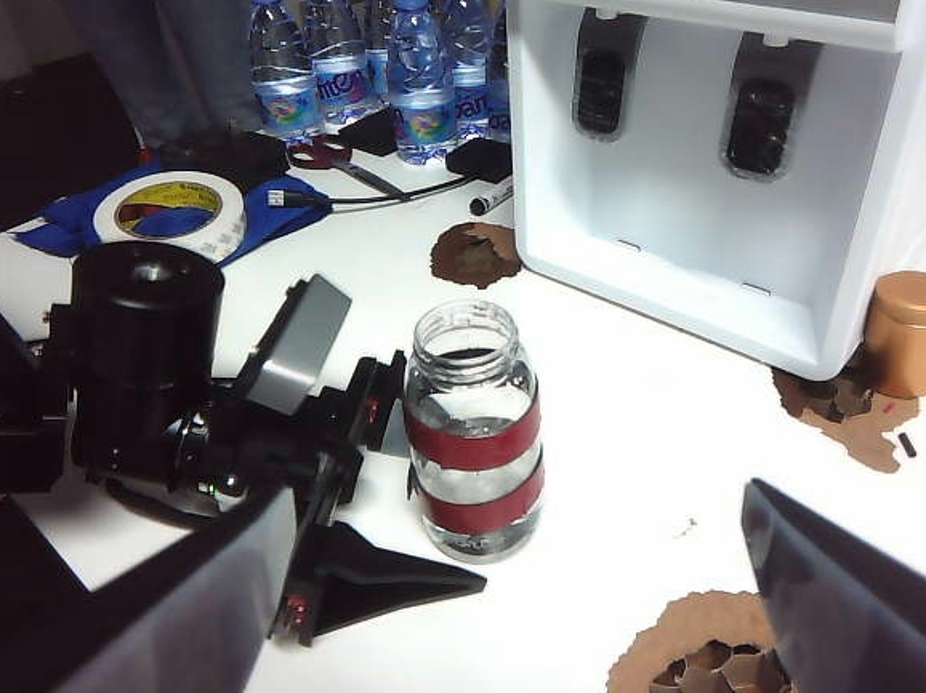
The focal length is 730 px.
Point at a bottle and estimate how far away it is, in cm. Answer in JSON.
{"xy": [473, 437], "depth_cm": 32.0}
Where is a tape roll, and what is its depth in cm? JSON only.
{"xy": [172, 213], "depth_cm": 64.6}
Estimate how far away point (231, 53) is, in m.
1.348
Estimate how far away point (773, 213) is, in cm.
47.7
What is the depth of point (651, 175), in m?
0.523
